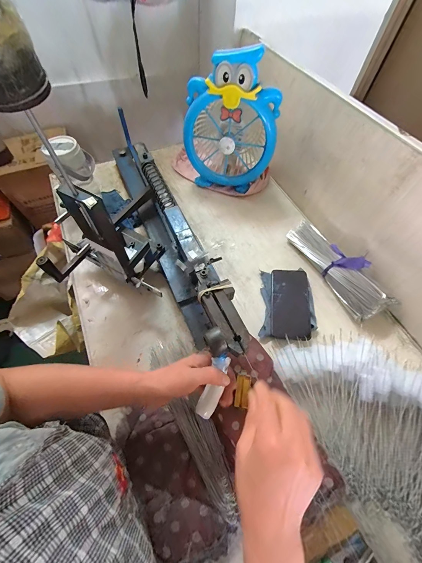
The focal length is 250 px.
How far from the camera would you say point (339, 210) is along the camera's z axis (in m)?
0.591

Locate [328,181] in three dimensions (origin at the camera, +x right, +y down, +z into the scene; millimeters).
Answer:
(281, -239, 593)

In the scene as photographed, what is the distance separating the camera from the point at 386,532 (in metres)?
0.370

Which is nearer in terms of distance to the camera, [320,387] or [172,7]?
[320,387]

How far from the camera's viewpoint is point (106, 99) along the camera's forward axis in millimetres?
955

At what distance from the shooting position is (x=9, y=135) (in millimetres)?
956

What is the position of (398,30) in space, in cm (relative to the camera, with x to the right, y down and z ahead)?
(83.3, -111.2, 110.5)

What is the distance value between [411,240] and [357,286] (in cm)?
12.4

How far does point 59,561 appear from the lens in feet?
0.597

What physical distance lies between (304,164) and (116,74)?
0.790m

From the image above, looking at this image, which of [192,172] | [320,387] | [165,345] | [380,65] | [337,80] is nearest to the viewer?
[320,387]

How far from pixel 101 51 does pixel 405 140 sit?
94.3 centimetres

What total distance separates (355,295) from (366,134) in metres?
0.311

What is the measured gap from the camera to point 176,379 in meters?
0.327

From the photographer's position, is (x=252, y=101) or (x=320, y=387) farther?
(x=252, y=101)

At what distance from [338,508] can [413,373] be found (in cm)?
24.1

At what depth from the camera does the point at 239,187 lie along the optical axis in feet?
2.336

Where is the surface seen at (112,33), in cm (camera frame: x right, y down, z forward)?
(-31.2, -78.5, 78.7)

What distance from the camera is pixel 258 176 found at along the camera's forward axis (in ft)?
2.250

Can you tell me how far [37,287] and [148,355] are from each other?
0.360m

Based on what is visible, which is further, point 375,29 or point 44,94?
point 375,29

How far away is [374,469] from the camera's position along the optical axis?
391 mm

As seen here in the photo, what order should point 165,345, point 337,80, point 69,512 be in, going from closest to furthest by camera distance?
point 69,512 < point 165,345 < point 337,80
